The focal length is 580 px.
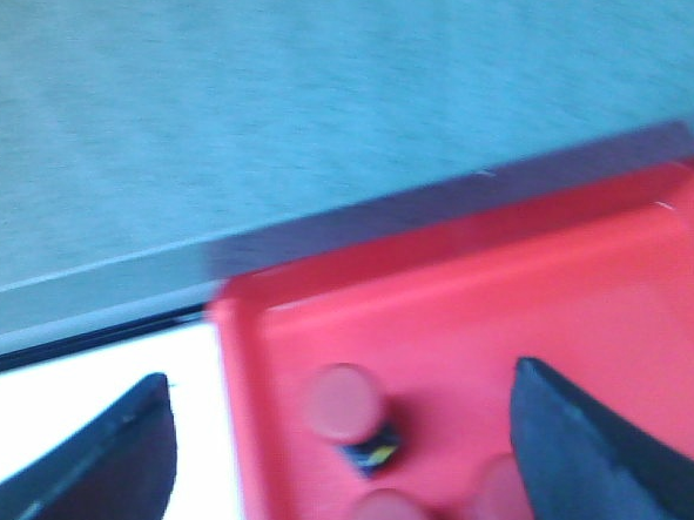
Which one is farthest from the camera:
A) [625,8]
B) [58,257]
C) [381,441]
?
[625,8]

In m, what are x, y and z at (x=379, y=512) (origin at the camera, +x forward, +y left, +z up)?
(0.237, -0.013, -0.102)

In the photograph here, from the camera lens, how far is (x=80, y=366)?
381 mm

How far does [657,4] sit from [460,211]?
177 millimetres

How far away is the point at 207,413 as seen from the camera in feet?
1.160

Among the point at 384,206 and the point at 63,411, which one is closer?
the point at 384,206

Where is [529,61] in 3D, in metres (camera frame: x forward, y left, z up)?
(0.339, -0.106, 0.115)

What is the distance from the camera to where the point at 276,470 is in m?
0.315

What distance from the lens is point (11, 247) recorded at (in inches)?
12.45

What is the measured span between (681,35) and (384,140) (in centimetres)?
18.1

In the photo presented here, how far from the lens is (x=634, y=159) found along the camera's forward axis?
12.87 inches

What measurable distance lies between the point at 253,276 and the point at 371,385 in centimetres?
11.6

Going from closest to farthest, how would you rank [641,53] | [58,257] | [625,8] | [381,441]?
[381,441]
[58,257]
[641,53]
[625,8]

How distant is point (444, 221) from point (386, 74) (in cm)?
9.7

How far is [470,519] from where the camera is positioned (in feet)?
0.983

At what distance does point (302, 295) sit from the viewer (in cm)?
37.2

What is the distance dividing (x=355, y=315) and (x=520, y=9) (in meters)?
0.218

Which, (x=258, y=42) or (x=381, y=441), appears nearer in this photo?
(x=381, y=441)

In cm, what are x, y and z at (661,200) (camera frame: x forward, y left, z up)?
(37.2, -19.9, 3.8)

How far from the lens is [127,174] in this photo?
33.4 cm

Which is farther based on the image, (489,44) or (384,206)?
(489,44)

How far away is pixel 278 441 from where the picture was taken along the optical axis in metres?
0.328

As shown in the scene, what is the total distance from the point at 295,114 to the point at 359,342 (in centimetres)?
14.4
